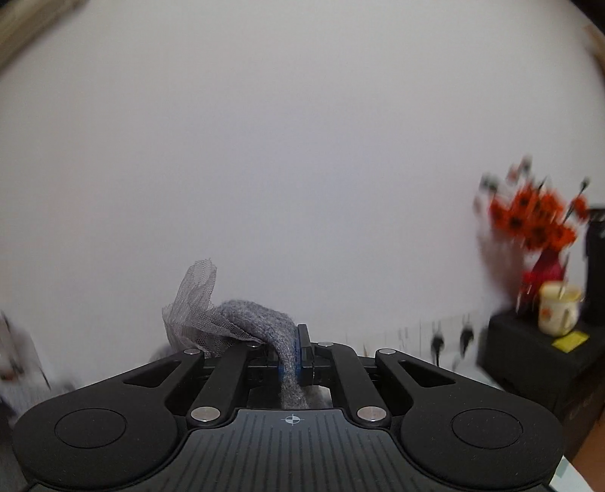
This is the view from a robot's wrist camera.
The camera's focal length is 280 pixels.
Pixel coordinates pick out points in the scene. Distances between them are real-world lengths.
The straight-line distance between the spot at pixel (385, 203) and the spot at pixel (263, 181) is 18.9 centimetres.
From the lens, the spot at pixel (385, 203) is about 41.6 centimetres away.
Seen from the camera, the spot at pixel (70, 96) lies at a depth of 35.1 centimetres.
